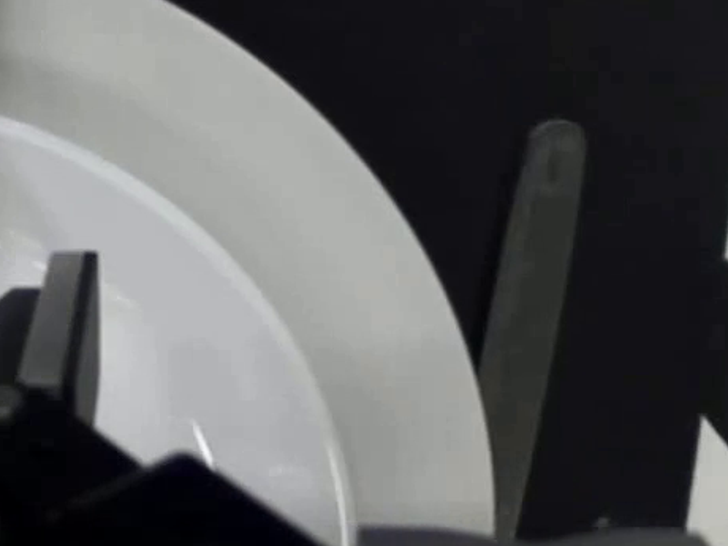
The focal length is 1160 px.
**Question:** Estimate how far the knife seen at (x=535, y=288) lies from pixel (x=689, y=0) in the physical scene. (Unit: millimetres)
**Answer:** I get 65 mm.

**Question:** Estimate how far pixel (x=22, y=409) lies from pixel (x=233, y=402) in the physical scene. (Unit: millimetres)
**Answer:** I get 112 mm.

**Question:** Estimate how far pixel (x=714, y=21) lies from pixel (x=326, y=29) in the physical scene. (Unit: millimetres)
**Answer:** I get 78 mm.

